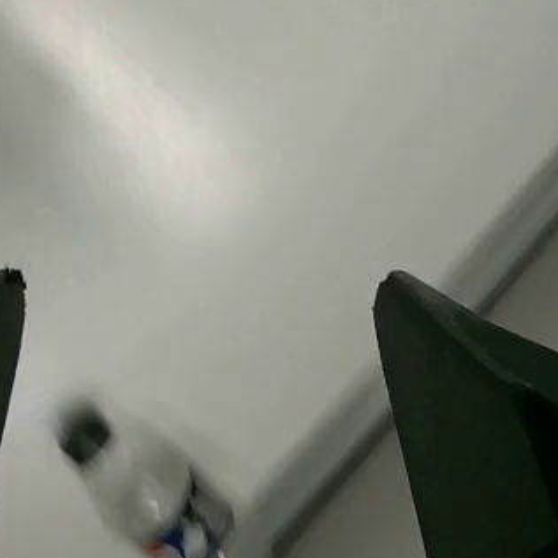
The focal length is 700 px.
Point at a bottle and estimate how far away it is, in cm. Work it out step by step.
Pixel: (146, 488)
Edges: (125, 537), (194, 467)
Size in pixels = sqrt((194 - 125)^2 + (537 - 467)^2) = 98 px
Actual size ≈ 5.7 cm
Depth = focal length * actual size / size in pixels = 700 * 5.7 / 98 = 40.7 cm
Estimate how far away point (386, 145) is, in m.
0.447
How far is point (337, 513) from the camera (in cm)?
53.3
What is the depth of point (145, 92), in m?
0.391
